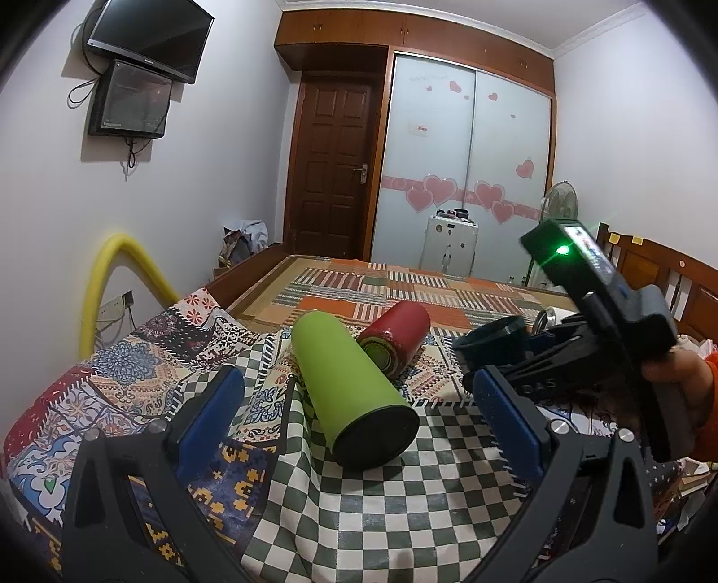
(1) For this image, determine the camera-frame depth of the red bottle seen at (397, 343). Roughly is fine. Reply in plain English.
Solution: Roughly 259 millimetres from the viewpoint.
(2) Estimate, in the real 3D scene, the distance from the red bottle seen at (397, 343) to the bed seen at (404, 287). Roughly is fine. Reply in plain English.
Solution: 873 millimetres
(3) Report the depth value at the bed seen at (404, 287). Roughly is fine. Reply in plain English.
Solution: Maybe 1118 millimetres.
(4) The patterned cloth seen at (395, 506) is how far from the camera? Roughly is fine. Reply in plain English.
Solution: About 139 millimetres.
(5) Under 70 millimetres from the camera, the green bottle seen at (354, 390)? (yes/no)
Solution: No.
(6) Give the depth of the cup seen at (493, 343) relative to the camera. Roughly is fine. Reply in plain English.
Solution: It's about 203 millimetres away.
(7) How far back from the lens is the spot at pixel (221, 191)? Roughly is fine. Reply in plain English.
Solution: Around 1580 millimetres.
